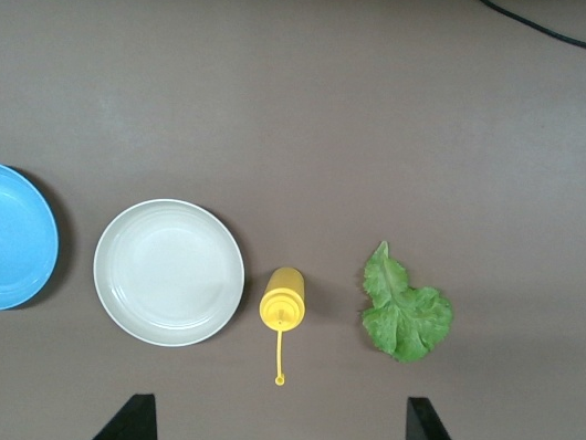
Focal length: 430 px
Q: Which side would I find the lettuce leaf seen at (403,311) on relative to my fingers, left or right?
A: Relative to the end effector, the lettuce leaf seen at (403,311) falls on the right.
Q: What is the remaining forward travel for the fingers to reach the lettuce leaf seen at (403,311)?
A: Along where the gripper points, the separation between its tips and the lettuce leaf seen at (403,311) is 413 millimeters.
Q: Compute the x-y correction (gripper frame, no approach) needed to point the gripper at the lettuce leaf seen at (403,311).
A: The in-plane displacement from the gripper axis to the lettuce leaf seen at (403,311) amounts to 137 millimeters to the right and 70 millimeters down.
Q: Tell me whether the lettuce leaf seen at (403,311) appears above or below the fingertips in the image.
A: In the image, the lettuce leaf seen at (403,311) is above the fingertips.
